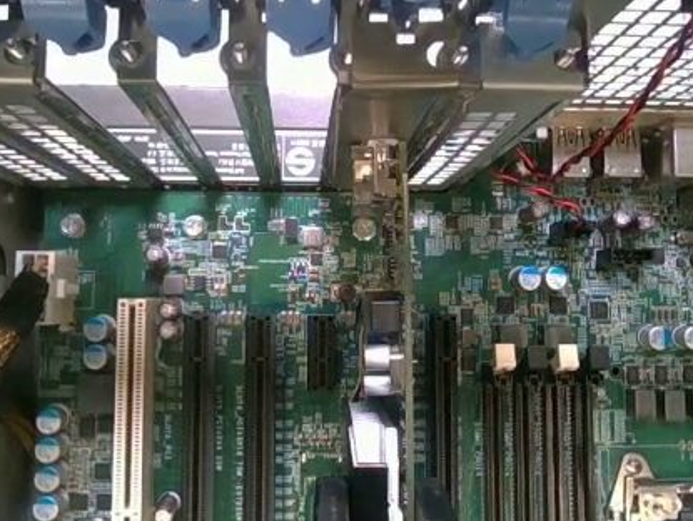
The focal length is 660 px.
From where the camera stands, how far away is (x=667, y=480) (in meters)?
0.231

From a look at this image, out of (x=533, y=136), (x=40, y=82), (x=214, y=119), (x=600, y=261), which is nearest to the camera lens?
(x=40, y=82)

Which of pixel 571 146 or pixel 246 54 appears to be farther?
pixel 571 146

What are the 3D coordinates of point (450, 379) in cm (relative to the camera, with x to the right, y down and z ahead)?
(3.4, 4.0, 22.2)

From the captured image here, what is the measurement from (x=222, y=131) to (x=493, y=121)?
64 millimetres

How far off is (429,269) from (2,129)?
142 millimetres

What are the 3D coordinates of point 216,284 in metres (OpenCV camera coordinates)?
(-0.045, 0.008, 0.226)

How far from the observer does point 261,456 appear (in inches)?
8.71

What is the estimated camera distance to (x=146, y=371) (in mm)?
211

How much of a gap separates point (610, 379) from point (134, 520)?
0.545 ft

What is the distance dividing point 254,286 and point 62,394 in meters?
0.073

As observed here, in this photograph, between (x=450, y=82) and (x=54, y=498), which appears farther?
(x=54, y=498)

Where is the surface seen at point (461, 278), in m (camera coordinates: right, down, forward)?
(0.040, 0.006, 0.232)

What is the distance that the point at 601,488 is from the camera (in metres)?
0.229

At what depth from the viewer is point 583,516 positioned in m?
0.226

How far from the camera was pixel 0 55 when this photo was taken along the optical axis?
116mm

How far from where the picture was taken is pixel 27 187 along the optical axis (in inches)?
8.55

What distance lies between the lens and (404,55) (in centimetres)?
12.1

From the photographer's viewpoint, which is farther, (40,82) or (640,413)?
(640,413)

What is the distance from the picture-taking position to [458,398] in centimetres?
22.7

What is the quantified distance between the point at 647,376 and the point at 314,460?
0.120 meters

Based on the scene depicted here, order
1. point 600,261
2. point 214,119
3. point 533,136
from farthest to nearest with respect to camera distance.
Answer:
point 600,261, point 533,136, point 214,119
